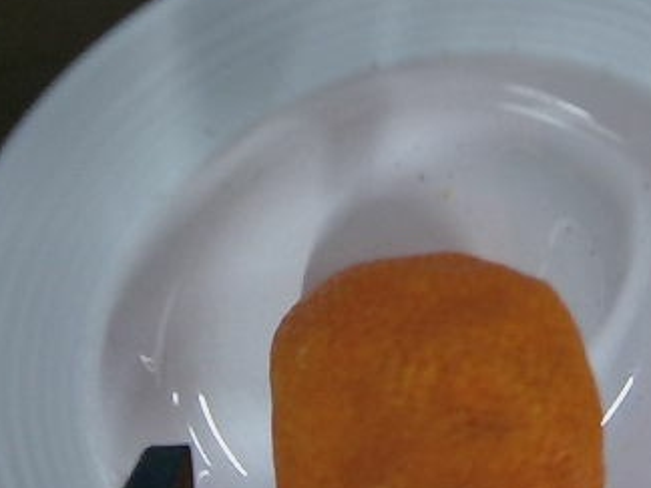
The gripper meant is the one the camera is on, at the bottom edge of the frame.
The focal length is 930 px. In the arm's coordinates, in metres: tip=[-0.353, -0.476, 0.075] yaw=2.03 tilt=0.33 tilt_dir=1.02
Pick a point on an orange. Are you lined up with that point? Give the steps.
Orange: pixel (439, 406)
Where the gripper would land: (448, 410)
Gap right in the image ≈ -0.001 m
Gap up in the image ≈ 0.000 m
Image right, in the arm's axes = (cos(yaw), sin(yaw)) = (cos(2.03), sin(2.03)) = (-0.443, 0.896)
Image up, in the arm's axes = (-sin(yaw), cos(yaw)) = (-0.896, -0.443)
Move = gap right × image right + gap up × image up = -0.001 × (-0.443, 0.896) + 0.000 × (-0.896, -0.443) = (0.000, -0.001) m
New position = tip + move = (-0.353, -0.476) + (0.000, -0.001) = (-0.353, -0.477) m
Distance to move = √(0.000² + (-0.001)²) = 0.001 m
Lined up (within 0.02 m)? 0.001 < 0.02, so yes
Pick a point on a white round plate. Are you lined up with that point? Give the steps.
White round plate: pixel (559, 91)
Where the gripper would land: (448, 410)
Gap right in the image ≈ 0.033 m
Gap up in the image ≈ 0.047 m
Image right, in the arm's axes = (cos(yaw), sin(yaw)) = (cos(2.03), sin(2.03)) = (-0.443, 0.896)
Image up, in the arm's axes = (-sin(yaw), cos(yaw)) = (-0.896, -0.443)
Move = gap right × image right + gap up × image up = 0.033 × (-0.443, 0.896) + 0.047 × (-0.896, -0.443) = (-0.057, 0.009) m
New position = tip + move = (-0.353, -0.476) + (-0.057, 0.009) = (-0.410, -0.467) m
Distance to move = √((-0.057)² + 0.009²) = 0.058 m
Lined up (within 0.02 m)? 0.058 ≥ 0.02, so no
